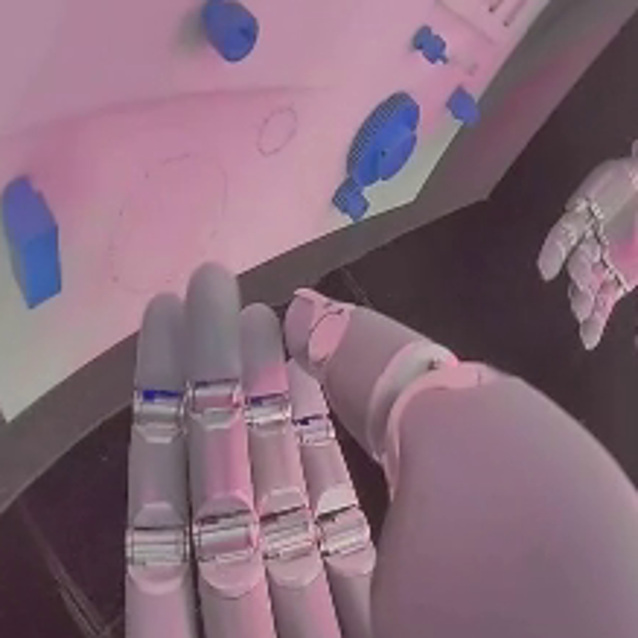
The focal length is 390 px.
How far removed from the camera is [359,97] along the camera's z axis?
0.22 meters

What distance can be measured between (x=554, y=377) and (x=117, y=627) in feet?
3.69

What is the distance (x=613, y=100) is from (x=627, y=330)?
55.8 cm

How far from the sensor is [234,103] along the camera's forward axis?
0.530 ft

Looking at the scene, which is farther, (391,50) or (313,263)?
(313,263)

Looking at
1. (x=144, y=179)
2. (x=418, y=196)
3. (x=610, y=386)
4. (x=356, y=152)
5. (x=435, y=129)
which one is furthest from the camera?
(x=610, y=386)

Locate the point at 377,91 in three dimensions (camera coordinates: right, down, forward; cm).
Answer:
(3.0, -11.2, 23.1)

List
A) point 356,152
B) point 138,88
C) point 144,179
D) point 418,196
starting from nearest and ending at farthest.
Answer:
point 138,88
point 144,179
point 356,152
point 418,196

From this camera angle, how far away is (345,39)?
6.68 inches

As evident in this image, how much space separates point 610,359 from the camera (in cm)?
88.5

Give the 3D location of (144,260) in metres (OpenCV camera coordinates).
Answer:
(-0.082, -0.024, 0.182)

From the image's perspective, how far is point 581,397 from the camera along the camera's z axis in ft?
3.05

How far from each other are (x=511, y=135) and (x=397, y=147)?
407mm

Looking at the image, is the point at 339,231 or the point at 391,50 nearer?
the point at 391,50

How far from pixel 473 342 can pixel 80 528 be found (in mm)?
968

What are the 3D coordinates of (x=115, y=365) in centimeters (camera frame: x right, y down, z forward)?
(-11.6, 1.6, 21.3)

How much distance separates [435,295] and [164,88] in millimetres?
973

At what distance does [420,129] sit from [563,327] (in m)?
0.84

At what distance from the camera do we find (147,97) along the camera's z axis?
114mm

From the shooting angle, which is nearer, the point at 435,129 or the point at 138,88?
the point at 138,88

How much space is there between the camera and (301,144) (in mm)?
216

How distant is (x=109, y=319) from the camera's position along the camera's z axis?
7.32 inches

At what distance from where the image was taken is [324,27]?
0.494 feet
